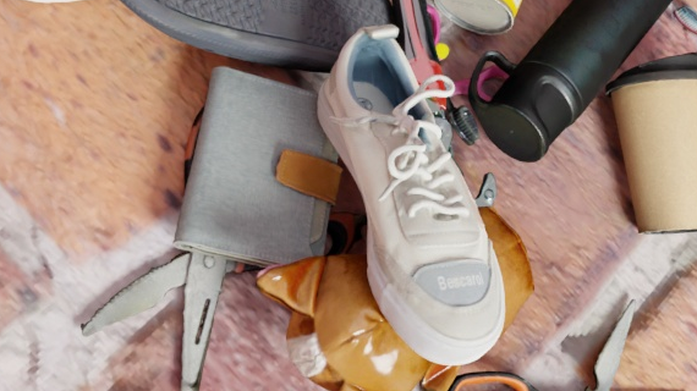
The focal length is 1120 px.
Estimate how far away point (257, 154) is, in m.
0.767
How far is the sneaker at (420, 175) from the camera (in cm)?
72.2
